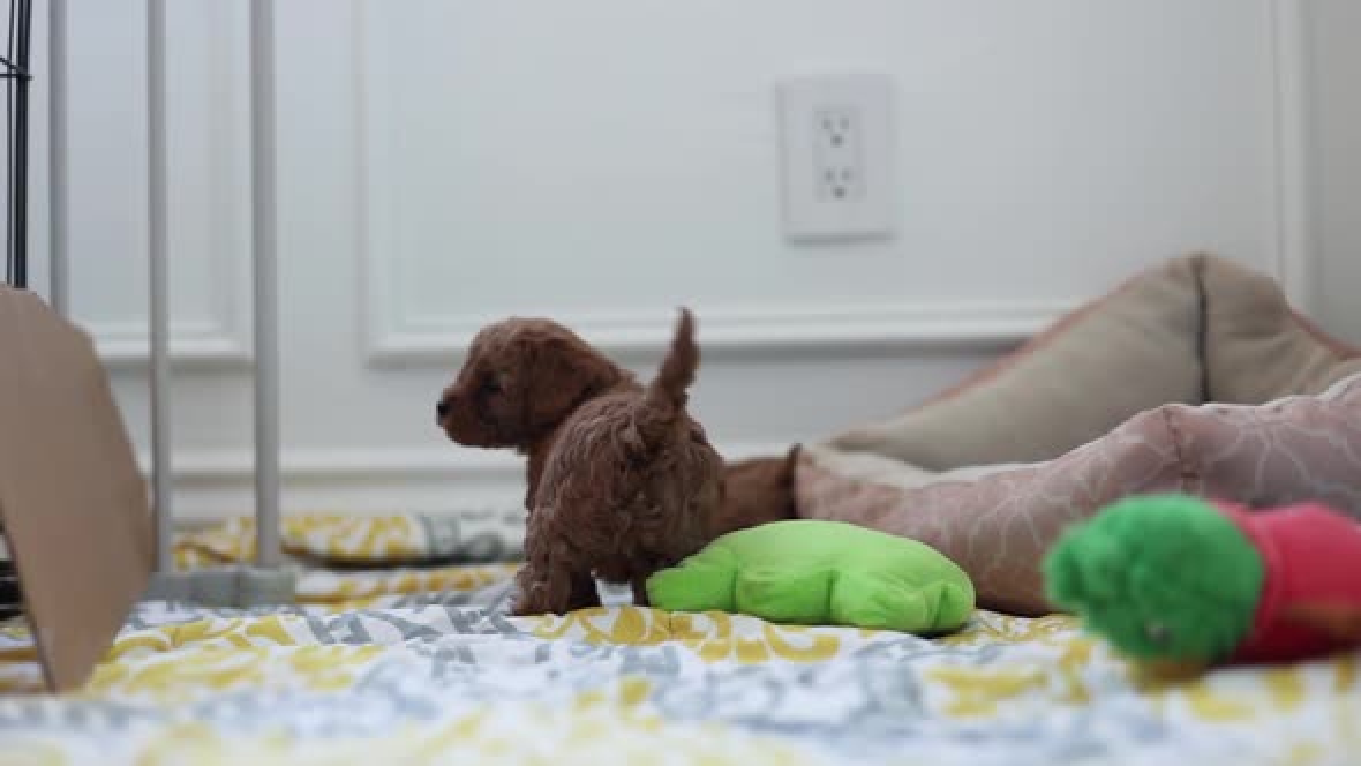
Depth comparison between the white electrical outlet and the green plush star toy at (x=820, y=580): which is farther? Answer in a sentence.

The white electrical outlet, it's more distant.

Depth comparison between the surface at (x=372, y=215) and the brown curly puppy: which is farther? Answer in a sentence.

The surface at (x=372, y=215), it's more distant.

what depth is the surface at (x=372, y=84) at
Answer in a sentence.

The surface at (x=372, y=84) sits about 1.52 m away.

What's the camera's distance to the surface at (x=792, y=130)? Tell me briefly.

Depth: 1.49 m.

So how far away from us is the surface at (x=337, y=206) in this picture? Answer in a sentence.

That's 1.52 m.

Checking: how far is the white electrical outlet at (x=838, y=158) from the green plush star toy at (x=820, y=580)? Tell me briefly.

Roughly 0.52 m.

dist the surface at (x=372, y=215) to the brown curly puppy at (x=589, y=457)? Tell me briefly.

Close to 0.53 m.

